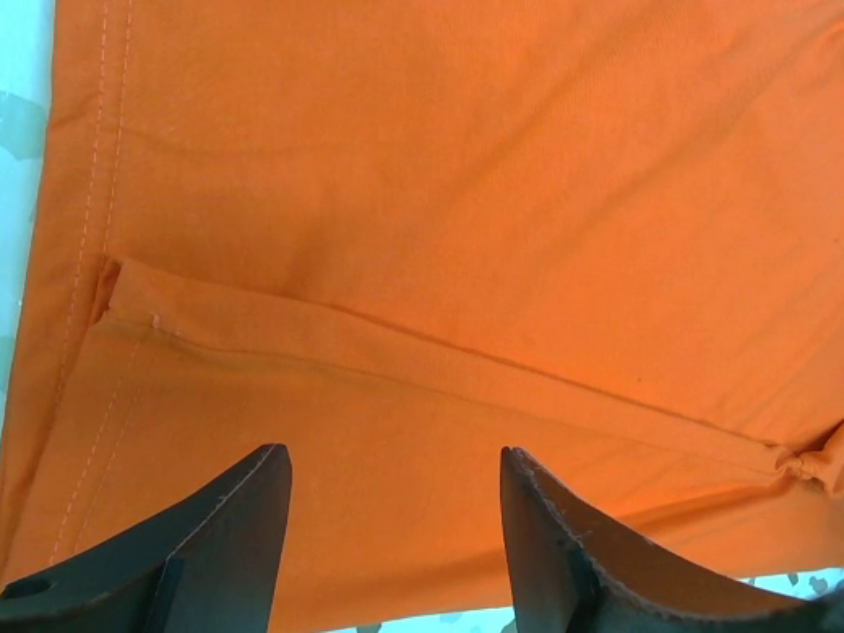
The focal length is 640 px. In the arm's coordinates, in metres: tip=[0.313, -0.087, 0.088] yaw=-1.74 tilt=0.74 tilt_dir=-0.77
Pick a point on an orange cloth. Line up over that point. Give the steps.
Orange cloth: at (396, 218)
Going straight down, the gripper lands at: (297, 376)
Gap right in the picture: about 0.038 m
Gap up in the picture: about 0.051 m
Picture right, in the arm's axes = (cos(yaw), sin(yaw)) = (cos(-1.74), sin(-1.74)) = (-0.168, -0.986)
Picture up, in the arm's axes = (-sin(yaw), cos(yaw)) = (0.986, -0.168)
Move = gap right * picture right + gap up * picture up = 0.038 * (-0.168, -0.986) + 0.051 * (0.986, -0.168) = (0.044, -0.046) m
Goal = tip + move = (0.313, -0.087) + (0.044, -0.046) = (0.357, -0.133) m
Length of the move = sqrt(0.044^2 + (-0.046)^2) = 0.064 m
Lined up to begin with (within 0.02 m)? 0.064 >= 0.02, so no
